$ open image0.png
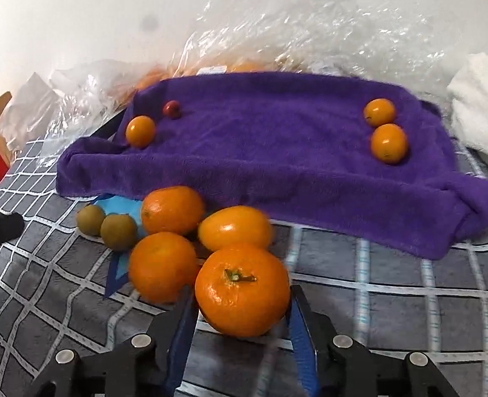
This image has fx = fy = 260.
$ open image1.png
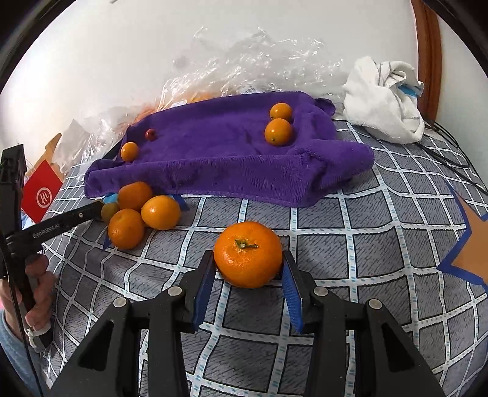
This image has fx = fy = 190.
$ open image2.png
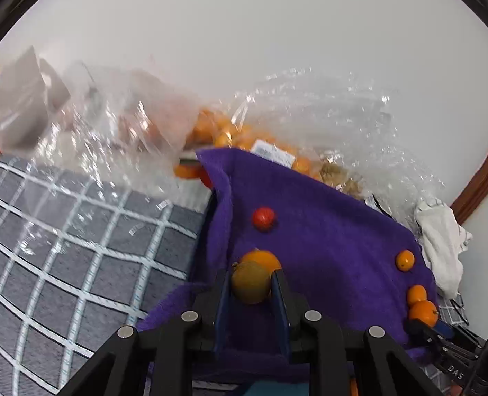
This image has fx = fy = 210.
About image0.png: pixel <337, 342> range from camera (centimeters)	7.1
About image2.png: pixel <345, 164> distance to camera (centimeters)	31.9
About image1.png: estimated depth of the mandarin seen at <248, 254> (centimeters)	10.0
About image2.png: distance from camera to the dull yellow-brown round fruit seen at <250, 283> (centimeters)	10.6
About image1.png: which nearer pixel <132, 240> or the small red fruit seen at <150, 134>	pixel <132, 240>
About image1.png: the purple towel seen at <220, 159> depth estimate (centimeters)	15.5
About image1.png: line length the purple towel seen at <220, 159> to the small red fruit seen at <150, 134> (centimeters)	23.1
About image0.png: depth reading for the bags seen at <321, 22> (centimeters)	32.9
